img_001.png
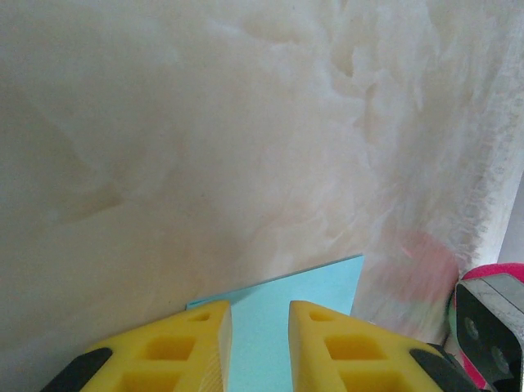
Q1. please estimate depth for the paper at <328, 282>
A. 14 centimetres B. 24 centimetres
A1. A

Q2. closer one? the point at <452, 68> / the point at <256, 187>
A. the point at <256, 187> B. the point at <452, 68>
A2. A

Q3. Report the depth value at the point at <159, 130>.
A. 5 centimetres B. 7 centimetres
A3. B

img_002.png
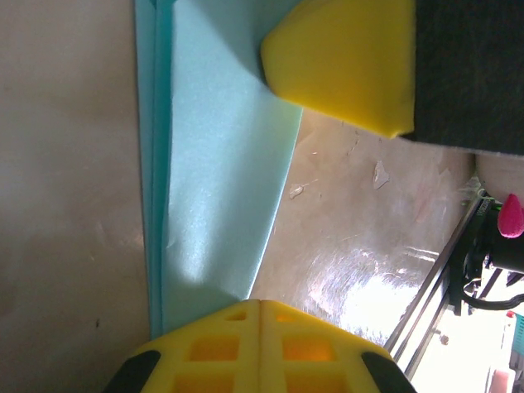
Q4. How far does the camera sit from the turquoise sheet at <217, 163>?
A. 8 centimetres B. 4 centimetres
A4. A

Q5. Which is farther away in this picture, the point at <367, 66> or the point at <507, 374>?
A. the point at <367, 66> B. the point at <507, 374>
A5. B

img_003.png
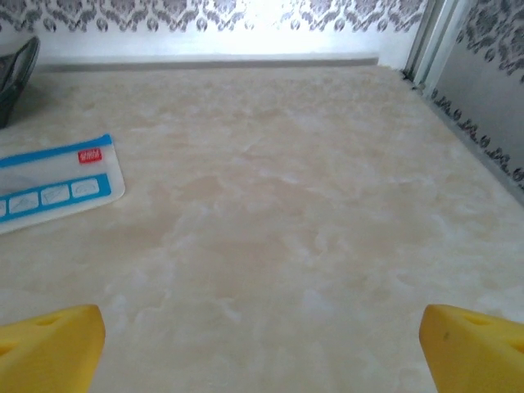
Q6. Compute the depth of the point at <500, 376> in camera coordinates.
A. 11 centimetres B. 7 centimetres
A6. B

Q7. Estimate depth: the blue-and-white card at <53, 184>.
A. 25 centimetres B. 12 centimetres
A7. A

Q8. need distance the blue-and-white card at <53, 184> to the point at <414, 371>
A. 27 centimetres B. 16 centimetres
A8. A

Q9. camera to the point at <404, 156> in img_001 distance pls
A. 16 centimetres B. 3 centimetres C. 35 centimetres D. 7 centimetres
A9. A

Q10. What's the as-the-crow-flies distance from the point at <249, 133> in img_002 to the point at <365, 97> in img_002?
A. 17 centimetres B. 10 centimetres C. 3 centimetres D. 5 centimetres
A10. C

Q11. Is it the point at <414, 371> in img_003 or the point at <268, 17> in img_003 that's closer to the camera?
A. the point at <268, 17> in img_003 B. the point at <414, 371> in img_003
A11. B

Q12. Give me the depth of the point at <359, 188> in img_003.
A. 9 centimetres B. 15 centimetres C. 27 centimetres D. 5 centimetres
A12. C

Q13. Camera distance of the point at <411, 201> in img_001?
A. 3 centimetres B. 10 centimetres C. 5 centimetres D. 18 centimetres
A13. D

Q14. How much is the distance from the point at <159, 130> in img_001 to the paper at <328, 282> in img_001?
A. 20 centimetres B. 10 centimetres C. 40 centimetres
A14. B

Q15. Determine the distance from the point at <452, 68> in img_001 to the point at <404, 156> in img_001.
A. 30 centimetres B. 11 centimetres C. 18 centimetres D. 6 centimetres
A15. D

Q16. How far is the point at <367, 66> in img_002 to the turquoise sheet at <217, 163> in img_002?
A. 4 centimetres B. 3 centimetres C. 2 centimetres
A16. A

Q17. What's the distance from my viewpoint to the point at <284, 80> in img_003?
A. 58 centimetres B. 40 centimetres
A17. B

